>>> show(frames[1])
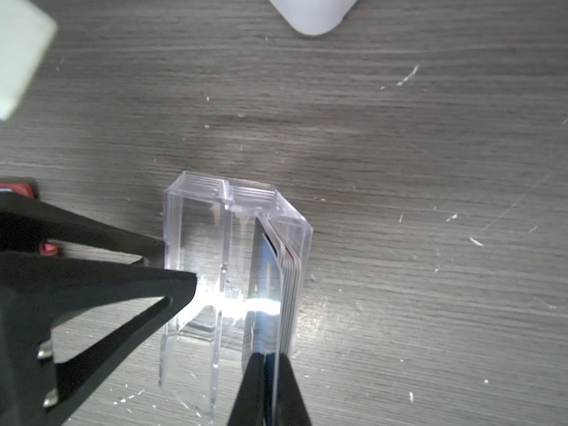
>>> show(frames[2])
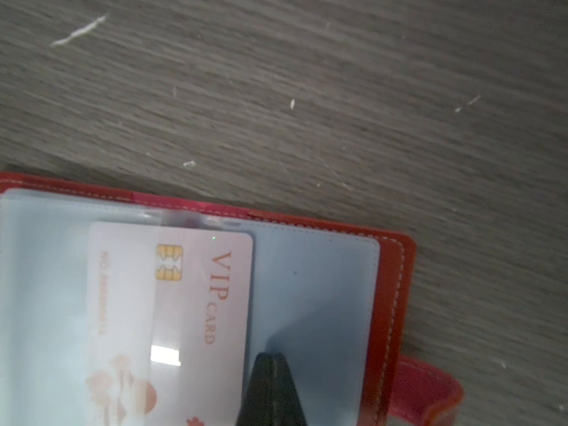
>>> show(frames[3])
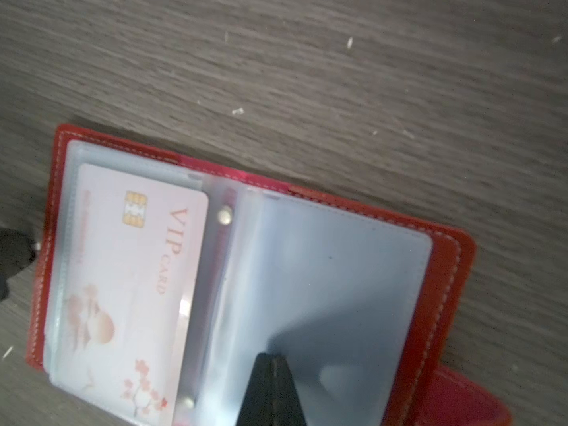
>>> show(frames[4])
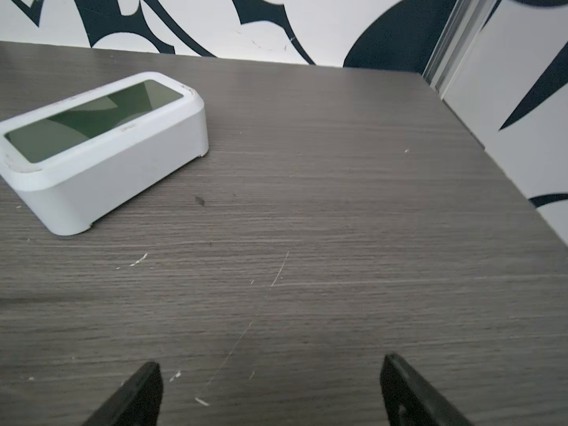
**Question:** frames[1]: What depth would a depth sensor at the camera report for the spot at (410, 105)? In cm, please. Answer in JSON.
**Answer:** {"result_cm": 13.5}

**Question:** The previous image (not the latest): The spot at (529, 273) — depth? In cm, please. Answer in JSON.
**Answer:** {"result_cm": 8.0}

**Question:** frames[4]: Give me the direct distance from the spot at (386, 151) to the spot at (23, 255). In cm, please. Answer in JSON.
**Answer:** {"result_cm": 31.3}

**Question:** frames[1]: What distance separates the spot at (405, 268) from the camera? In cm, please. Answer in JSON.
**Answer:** {"result_cm": 15.1}

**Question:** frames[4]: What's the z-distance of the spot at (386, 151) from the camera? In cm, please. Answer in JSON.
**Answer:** {"result_cm": 28.9}

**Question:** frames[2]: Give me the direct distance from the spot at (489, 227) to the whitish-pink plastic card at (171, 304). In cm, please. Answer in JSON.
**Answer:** {"result_cm": 10.8}

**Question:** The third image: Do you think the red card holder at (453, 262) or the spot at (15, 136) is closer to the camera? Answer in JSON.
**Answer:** {"result": "red card holder at (453, 262)"}

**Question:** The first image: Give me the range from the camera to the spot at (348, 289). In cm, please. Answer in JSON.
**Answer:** {"result_cm": 15.9}

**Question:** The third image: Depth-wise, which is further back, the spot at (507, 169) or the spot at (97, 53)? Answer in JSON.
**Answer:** {"result": "spot at (97, 53)"}

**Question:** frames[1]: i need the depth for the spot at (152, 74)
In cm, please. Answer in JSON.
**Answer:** {"result_cm": 15.5}

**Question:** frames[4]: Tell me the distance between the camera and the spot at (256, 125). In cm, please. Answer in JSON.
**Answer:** {"result_cm": 29.0}

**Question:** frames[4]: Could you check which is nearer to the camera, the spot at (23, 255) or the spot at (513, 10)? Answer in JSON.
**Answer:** {"result": "spot at (23, 255)"}

